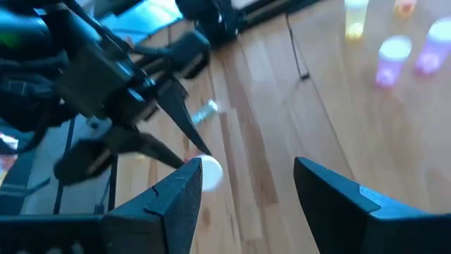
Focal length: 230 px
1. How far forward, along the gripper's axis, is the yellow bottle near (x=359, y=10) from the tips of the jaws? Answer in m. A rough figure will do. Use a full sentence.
To be level with the yellow bottle near (x=359, y=10), the gripper must still advance 0.21m.
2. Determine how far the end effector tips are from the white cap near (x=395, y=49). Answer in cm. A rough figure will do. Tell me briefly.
The white cap near (x=395, y=49) sits 22cm from the gripper's fingertips.
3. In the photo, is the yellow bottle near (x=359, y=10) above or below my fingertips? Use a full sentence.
The yellow bottle near (x=359, y=10) appears above the fingertips in the photo.
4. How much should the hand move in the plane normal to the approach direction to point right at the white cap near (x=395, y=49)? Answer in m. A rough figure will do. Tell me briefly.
The gripper should go 0.16m to the right and 0.05m up.
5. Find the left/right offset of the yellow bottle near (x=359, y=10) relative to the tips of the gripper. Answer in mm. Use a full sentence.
The left/right gap between the gripper fingers and the yellow bottle near (x=359, y=10) measures 147mm to the right.
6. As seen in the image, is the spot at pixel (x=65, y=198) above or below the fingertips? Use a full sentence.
The spot at pixel (x=65, y=198) appears below the fingertips in the image.
